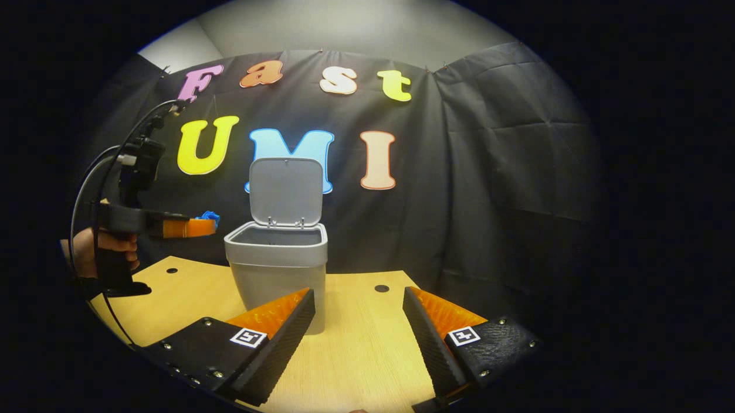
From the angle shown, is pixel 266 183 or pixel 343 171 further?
pixel 343 171

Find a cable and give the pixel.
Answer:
(81, 188)

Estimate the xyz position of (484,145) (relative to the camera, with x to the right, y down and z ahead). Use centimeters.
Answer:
(53.9, -32.1, 69.1)

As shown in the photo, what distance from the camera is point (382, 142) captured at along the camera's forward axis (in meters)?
0.80

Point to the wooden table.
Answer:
(359,358)

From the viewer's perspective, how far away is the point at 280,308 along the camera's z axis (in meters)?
0.10

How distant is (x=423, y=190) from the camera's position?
85.9 cm

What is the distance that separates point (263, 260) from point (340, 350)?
303 mm

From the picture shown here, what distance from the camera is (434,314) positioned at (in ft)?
0.31

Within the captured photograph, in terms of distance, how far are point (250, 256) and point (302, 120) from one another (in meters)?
0.66

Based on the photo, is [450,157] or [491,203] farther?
[450,157]

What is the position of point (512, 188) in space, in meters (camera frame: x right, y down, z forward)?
(0.606, -0.088, 0.600)

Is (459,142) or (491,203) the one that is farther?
(459,142)

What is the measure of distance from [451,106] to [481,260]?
903mm

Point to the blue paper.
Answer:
(211,216)

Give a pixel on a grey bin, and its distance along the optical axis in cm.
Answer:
[275, 270], 29.7 cm

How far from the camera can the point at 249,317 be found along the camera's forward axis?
76 mm

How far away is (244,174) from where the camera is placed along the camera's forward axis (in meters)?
0.62

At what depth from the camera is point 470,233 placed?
0.77 metres

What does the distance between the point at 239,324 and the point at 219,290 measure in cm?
61.9

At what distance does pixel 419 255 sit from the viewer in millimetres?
873
